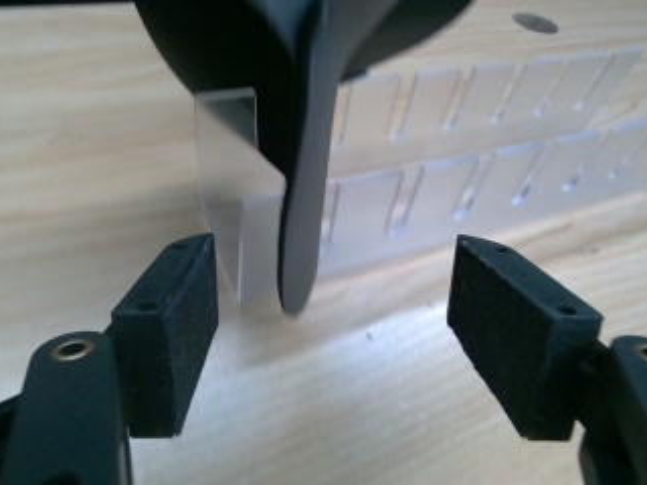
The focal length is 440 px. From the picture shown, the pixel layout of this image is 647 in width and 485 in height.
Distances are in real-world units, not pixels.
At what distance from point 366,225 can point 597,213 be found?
0.21 m

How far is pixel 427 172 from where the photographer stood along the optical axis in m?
0.23

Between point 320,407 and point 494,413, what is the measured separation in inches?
3.76

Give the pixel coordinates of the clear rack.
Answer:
[472,172]

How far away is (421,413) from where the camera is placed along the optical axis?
0.23m

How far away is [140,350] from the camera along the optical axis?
72 mm

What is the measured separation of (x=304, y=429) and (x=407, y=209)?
12.8 cm

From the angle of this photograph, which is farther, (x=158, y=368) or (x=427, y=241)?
(x=427, y=241)

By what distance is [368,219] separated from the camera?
0.24 meters

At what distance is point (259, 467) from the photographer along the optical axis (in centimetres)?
19.3

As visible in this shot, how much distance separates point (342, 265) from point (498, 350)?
0.579ft

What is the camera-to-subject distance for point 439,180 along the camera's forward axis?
0.24 meters

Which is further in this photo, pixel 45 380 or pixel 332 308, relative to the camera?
pixel 332 308

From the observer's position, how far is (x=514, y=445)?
9.13 inches

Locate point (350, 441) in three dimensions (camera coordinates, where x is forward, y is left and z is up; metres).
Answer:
(0.212, -0.013, -0.096)

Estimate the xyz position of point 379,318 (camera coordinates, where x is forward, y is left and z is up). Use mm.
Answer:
(255, -31, -44)

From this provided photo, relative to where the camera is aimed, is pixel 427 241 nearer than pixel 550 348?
No

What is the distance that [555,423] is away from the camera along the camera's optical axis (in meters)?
0.08
